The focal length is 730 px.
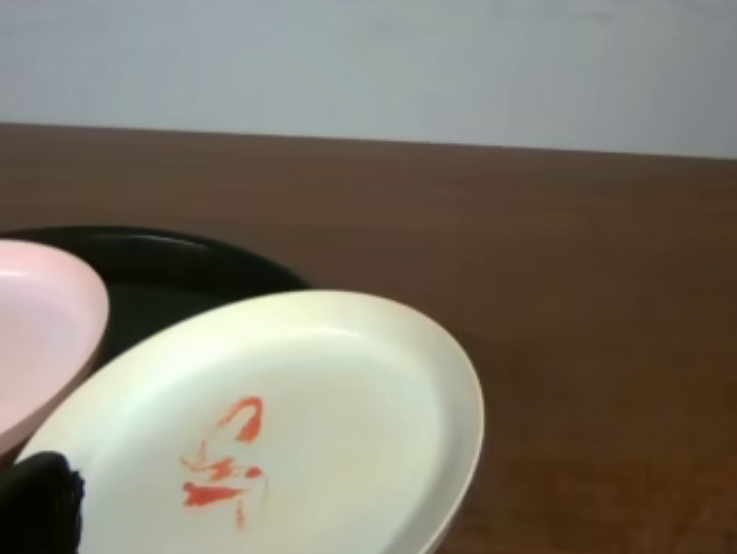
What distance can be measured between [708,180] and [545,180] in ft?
0.434

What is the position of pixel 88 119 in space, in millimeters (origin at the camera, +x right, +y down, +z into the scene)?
(-251, -142, 665)

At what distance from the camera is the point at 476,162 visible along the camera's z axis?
1.944ft

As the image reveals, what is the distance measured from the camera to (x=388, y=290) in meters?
0.438

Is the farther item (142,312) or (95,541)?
(142,312)

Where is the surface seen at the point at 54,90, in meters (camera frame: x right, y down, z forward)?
(-0.276, -0.165, 0.653)

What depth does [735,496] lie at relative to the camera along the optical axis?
0.301m

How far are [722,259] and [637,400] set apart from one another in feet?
0.537

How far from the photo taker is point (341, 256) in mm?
472

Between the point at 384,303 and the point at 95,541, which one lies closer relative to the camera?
the point at 95,541

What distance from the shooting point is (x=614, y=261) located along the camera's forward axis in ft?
1.506

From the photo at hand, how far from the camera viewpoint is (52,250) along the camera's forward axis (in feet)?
1.402

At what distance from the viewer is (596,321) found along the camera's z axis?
40.6 centimetres

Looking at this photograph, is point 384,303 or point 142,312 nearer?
point 384,303

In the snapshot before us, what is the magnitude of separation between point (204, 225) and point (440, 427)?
0.278 meters

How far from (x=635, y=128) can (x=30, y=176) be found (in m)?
0.492

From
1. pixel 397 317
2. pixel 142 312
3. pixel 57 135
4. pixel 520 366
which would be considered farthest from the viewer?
pixel 57 135

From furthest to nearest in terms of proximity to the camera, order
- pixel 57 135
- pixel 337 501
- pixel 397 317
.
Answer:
1. pixel 57 135
2. pixel 397 317
3. pixel 337 501

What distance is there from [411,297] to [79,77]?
0.396m

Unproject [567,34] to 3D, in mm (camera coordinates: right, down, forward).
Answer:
(161, -195, 563)

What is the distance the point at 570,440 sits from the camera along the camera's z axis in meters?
0.332

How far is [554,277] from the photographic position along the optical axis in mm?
445

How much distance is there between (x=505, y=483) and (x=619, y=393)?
0.276 feet
